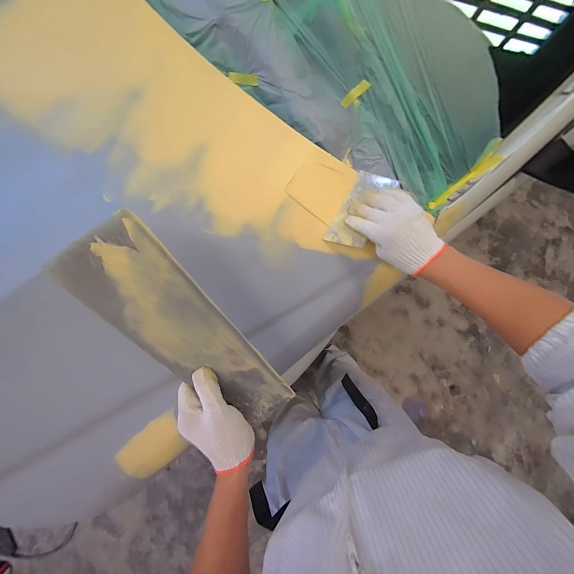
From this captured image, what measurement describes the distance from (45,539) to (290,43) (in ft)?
7.775

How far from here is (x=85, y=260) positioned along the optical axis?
242 millimetres

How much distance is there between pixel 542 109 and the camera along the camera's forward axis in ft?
1.305

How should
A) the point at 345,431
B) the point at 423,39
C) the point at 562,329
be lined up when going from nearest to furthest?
the point at 562,329
the point at 423,39
the point at 345,431

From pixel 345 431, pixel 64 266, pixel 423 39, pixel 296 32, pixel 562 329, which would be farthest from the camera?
pixel 345 431

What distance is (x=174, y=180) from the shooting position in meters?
0.440

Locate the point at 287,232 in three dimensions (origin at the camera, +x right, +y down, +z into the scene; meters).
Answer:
(0.000, -0.099, 0.457)

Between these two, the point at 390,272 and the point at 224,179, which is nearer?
the point at 224,179

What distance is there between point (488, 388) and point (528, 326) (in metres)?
1.467

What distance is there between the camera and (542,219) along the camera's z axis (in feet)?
4.509

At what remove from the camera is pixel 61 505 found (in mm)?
1435

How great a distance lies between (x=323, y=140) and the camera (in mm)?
460

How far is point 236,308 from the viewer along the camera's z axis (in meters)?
0.454

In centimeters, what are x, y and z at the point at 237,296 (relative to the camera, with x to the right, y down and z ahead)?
(-8.9, 1.8, 45.4)

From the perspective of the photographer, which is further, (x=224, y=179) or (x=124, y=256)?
(x=224, y=179)

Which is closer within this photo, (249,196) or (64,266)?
(64,266)

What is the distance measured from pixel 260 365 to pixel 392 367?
4.178 ft

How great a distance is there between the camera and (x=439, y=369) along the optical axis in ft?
4.603

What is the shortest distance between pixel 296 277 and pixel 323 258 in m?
0.061

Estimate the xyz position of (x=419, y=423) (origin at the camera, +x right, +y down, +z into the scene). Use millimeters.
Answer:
(739, 761, 1404)

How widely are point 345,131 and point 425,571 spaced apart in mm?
582

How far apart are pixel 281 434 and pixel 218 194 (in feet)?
1.936

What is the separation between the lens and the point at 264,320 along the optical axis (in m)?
0.468
